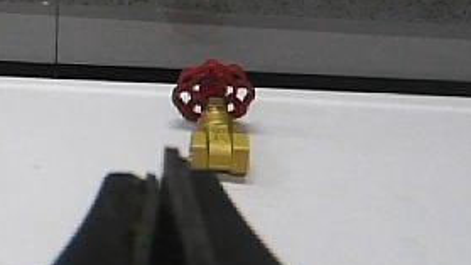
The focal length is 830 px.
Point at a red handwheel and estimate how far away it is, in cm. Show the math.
Location: (213, 80)
Opposite edges: (174, 91), (253, 88)
Size in the image = √((253 - 174)² + (91 - 88)²) = 79 px
Real size ≈ 5.0 cm
Depth = focal length · real size / size in the image = 830 · 5.0 / 79 = 52.5 cm
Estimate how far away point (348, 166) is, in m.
0.505
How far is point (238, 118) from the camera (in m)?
0.535
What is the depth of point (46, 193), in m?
0.463
